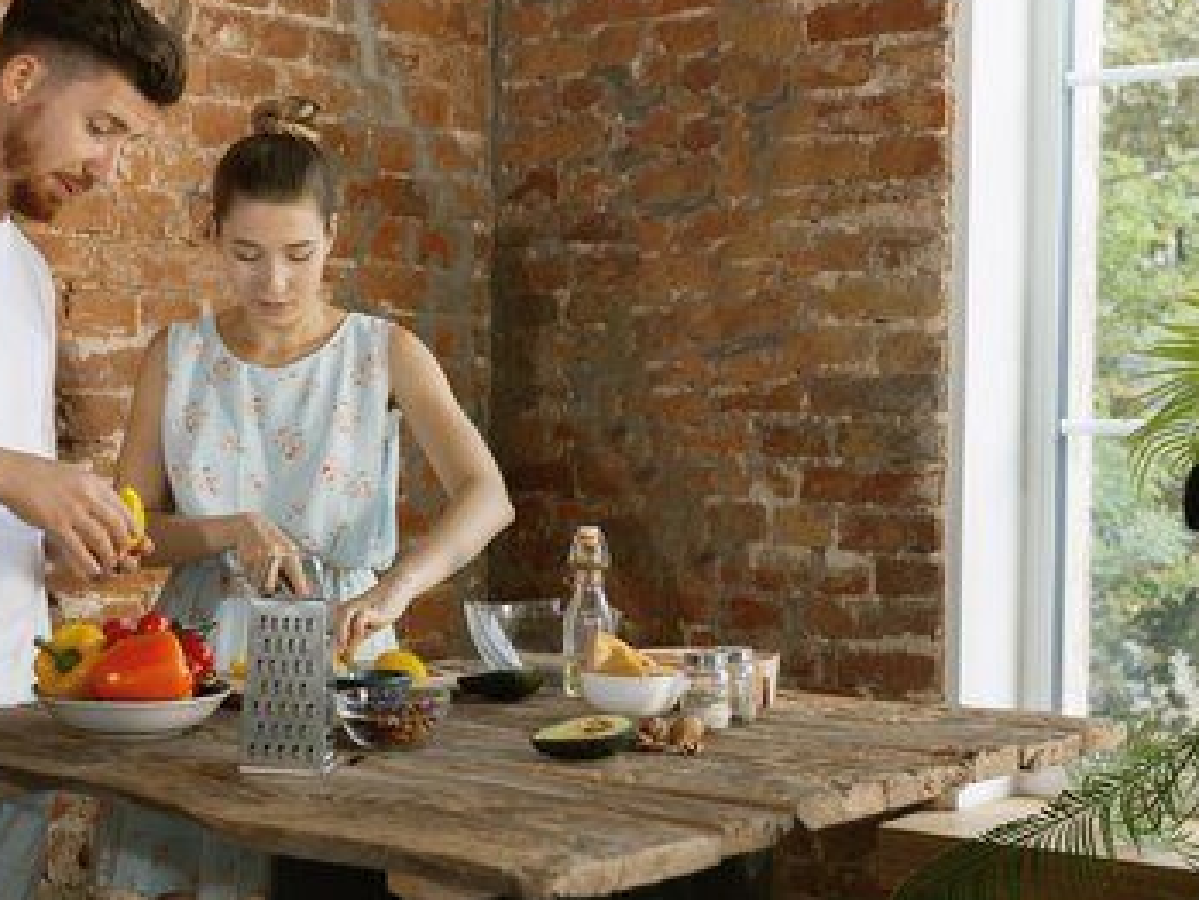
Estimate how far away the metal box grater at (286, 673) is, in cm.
240.2
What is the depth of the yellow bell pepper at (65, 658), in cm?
265.0
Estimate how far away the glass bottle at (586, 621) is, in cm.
287.5
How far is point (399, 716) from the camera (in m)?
2.555
